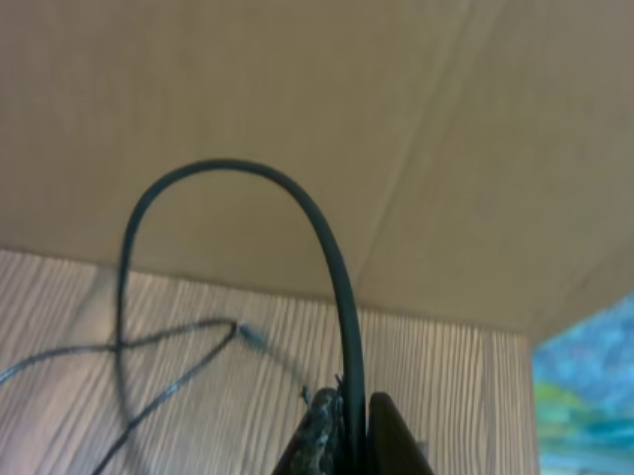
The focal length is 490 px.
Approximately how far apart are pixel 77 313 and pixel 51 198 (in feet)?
0.39

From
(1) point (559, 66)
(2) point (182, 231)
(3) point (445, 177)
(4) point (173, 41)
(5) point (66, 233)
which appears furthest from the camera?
(5) point (66, 233)

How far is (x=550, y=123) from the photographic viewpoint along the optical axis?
249 millimetres

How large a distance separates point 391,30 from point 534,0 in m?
0.06

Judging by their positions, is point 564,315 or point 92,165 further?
point 564,315

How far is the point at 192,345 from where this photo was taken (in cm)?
44.2

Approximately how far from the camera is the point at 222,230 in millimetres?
384

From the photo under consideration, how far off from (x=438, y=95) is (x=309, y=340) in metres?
0.27

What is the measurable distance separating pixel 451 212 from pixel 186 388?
0.877 ft

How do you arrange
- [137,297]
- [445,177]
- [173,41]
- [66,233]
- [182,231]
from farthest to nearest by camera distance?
[137,297], [66,233], [182,231], [445,177], [173,41]

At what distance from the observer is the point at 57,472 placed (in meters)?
0.39

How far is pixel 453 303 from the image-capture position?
436 millimetres

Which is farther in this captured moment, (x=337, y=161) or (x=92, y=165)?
(x=92, y=165)

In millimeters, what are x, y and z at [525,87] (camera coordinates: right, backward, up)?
(104, -234, 75)

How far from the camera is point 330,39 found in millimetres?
233

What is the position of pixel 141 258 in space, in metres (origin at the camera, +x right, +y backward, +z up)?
(-0.154, -0.447, -0.019)

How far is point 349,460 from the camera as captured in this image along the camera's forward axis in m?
0.07

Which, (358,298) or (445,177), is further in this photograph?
(358,298)

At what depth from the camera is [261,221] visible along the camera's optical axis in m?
0.37

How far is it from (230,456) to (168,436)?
0.170 feet

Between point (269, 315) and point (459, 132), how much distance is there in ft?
0.88

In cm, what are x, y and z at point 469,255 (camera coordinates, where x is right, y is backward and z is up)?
(11.7, -36.3, -1.4)

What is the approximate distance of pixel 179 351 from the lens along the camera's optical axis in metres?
0.44
